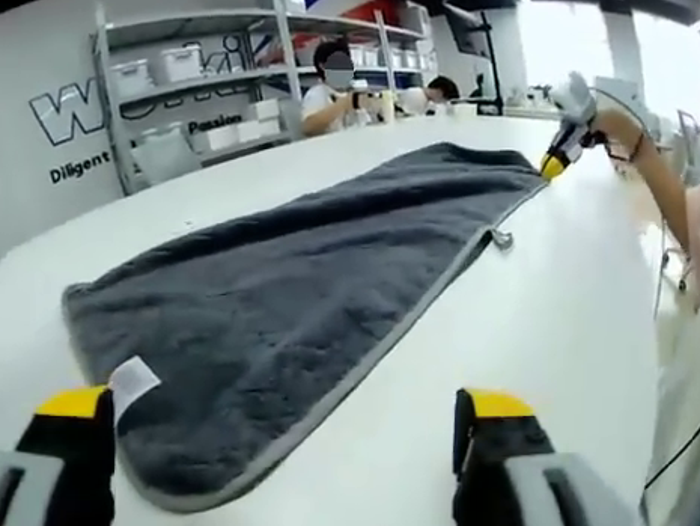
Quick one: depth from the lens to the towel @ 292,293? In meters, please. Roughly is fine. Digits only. 0.25
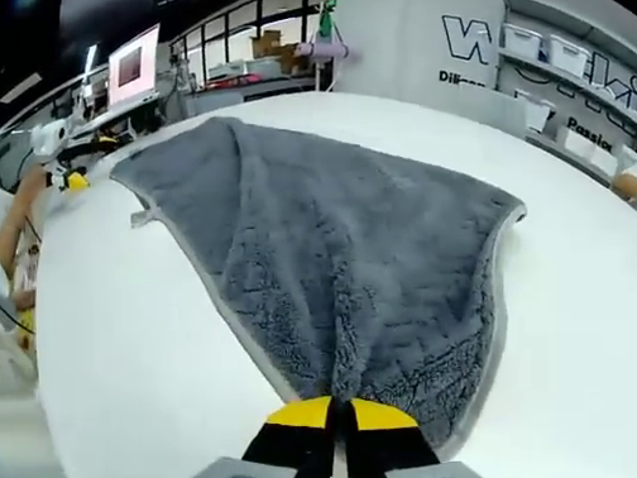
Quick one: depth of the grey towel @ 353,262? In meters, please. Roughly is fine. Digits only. 0.18
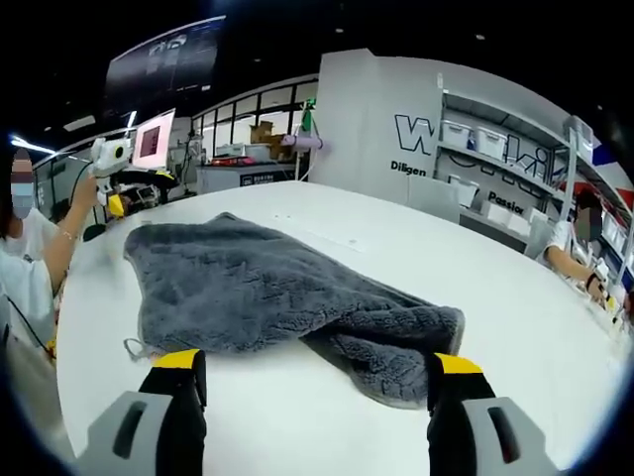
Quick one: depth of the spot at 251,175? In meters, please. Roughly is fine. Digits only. 2.22
